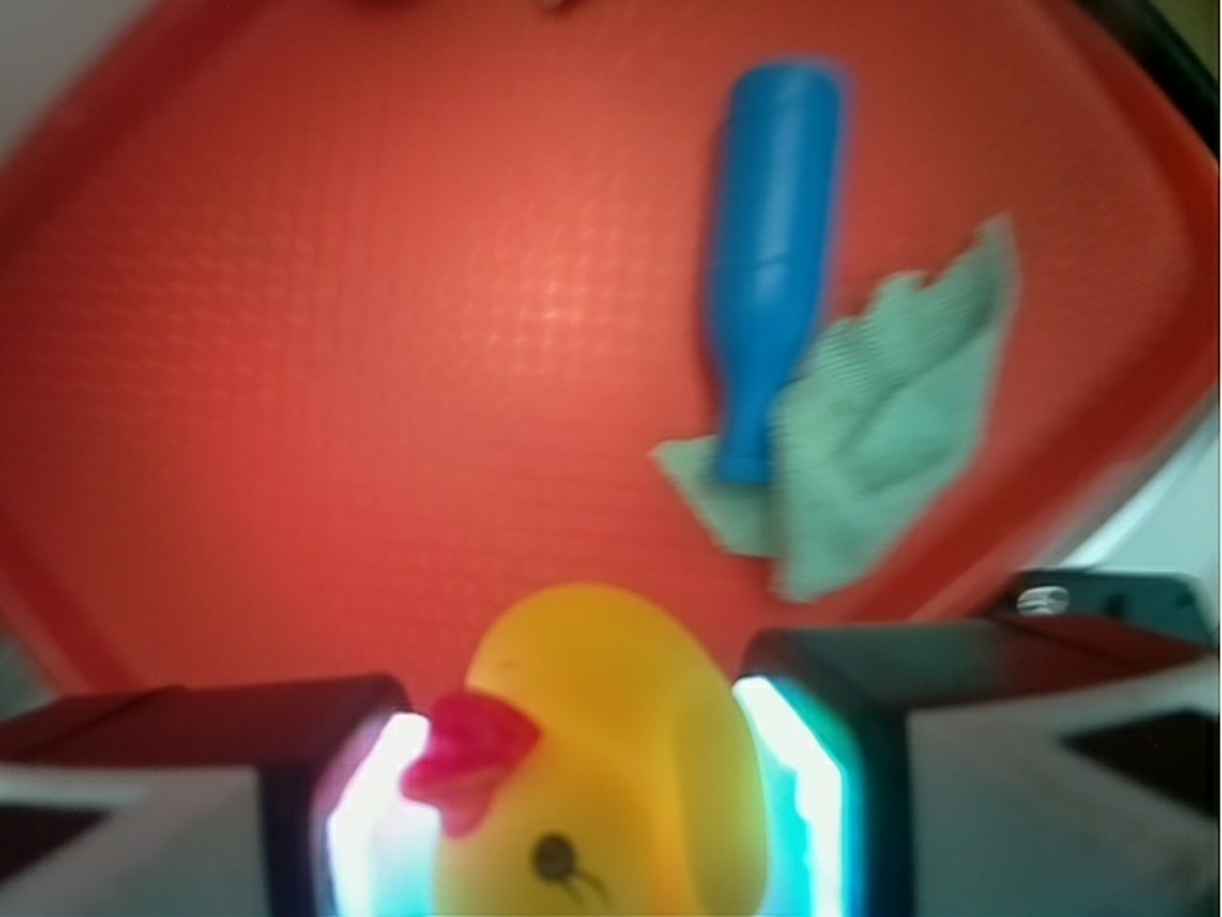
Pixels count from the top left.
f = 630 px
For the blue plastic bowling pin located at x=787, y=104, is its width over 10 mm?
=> Yes.
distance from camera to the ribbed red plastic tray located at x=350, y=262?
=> 19.3 cm or so.
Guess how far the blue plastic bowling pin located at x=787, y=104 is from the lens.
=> About 16.3 cm from the camera.
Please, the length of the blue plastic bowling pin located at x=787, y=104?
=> 11.4 cm or so.
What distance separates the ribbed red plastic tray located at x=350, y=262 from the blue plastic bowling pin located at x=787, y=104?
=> About 13.4 cm.
